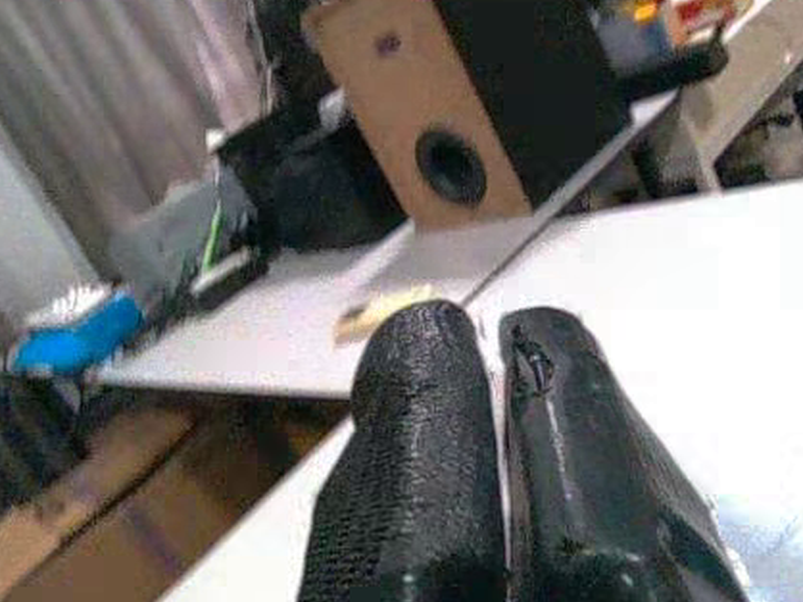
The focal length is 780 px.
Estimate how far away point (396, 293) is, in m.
0.90
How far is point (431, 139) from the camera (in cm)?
93.4
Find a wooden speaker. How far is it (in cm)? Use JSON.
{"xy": [463, 52], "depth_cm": 84.1}
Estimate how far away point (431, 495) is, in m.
0.06
